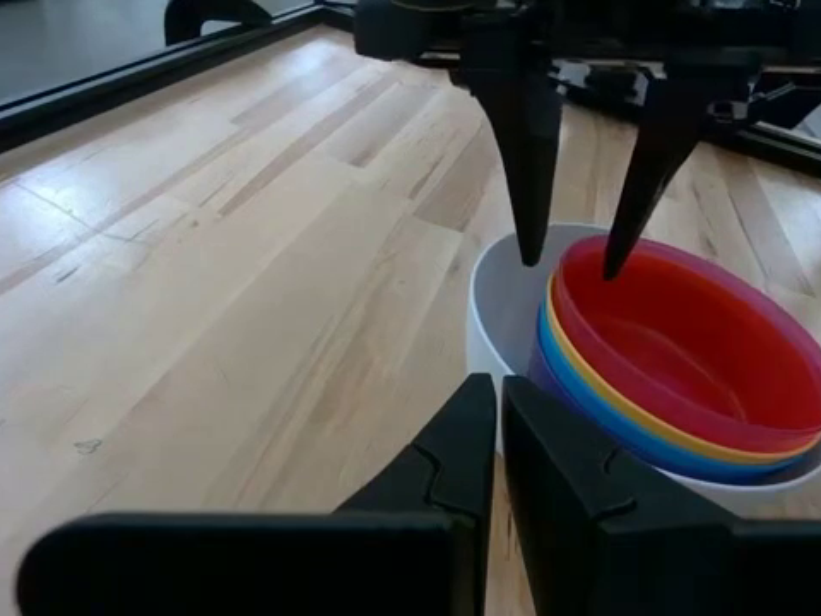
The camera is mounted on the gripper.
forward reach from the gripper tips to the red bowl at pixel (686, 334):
0.157 meters
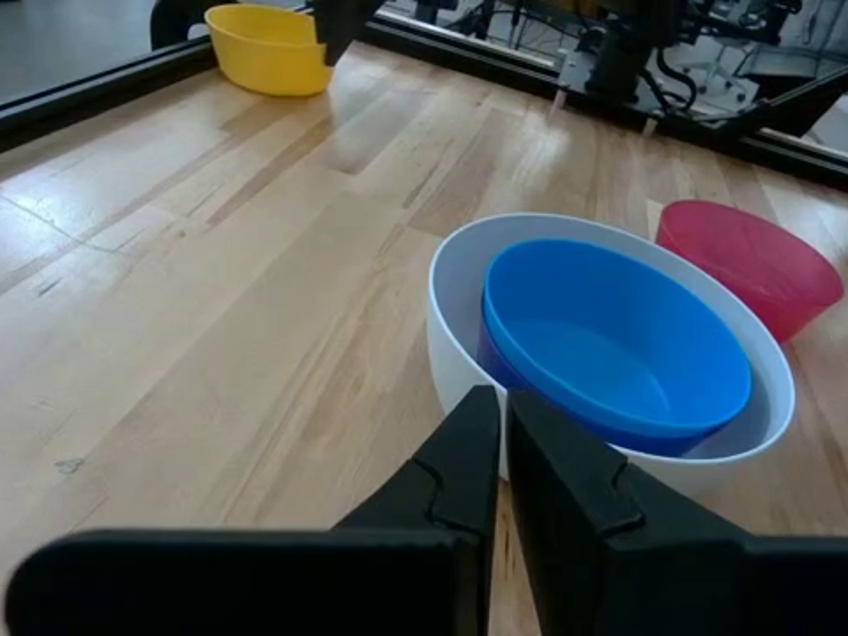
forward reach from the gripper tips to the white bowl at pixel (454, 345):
0.095 meters
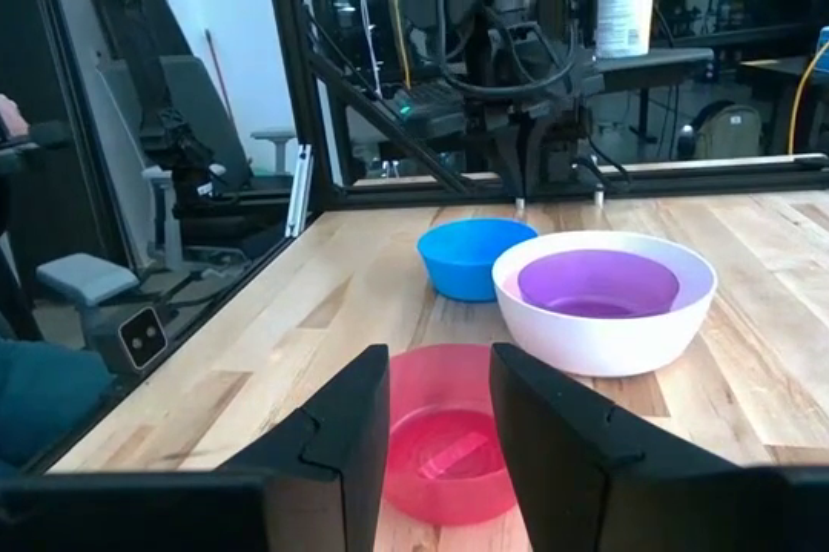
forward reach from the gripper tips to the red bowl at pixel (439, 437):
0.168 meters
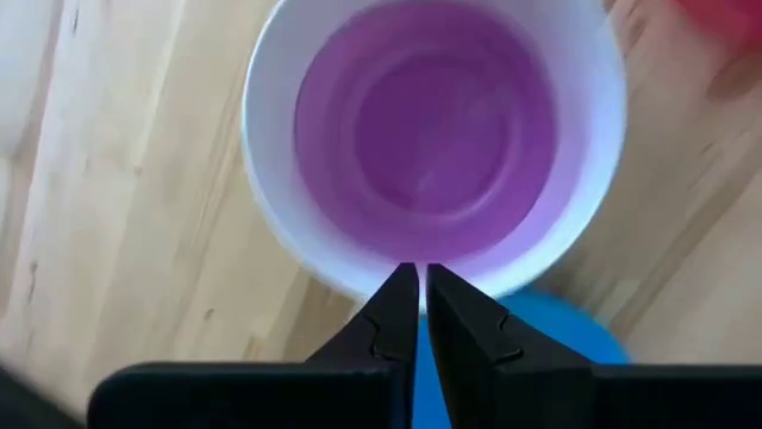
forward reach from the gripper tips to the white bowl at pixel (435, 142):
0.122 meters
